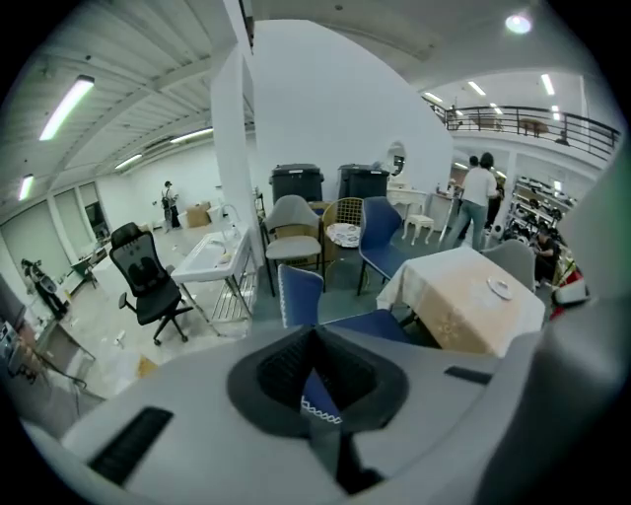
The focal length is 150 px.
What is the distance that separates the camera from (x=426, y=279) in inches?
19.67

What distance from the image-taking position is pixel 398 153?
2.071 m

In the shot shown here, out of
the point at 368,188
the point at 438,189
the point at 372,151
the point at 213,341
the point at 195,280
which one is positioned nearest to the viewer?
the point at 195,280

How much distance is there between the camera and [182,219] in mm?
3585

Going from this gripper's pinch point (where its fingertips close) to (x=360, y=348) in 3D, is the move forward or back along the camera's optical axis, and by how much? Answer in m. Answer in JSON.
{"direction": "back", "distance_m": 0.042}

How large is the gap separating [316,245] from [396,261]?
0.626 meters

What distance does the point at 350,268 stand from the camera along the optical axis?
1628 millimetres

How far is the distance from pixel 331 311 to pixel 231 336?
0.993m

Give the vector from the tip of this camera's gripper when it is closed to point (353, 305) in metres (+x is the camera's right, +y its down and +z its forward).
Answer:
(0.342, 0.397, 1.086)

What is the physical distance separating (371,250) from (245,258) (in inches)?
41.86

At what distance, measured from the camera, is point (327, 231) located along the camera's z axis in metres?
1.269

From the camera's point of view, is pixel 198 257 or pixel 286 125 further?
pixel 286 125

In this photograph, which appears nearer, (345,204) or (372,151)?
(345,204)

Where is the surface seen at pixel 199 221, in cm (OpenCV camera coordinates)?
(-325.1, -89.4, 366.5)

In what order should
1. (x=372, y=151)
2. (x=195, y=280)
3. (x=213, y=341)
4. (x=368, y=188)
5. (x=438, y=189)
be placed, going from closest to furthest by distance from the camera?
(x=195, y=280) < (x=213, y=341) < (x=368, y=188) < (x=372, y=151) < (x=438, y=189)

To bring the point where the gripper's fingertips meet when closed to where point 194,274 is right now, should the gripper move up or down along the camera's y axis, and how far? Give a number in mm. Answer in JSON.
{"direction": "down", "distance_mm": 95}

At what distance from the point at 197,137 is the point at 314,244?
4.641 meters

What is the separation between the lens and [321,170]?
2015 mm

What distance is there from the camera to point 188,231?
11.479ft

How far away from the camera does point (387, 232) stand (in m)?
1.141

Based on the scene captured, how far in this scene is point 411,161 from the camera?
2.159 m

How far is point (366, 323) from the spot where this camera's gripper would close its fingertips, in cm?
61.3

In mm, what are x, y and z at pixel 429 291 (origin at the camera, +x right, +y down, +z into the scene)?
(452, 152, 478)

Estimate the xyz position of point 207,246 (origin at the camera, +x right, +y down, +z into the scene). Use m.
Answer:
(-0.928, -0.055, 1.164)

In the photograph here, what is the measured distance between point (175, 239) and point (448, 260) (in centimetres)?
494.4

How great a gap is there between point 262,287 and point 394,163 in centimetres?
277.8

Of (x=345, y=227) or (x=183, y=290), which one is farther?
(x=345, y=227)
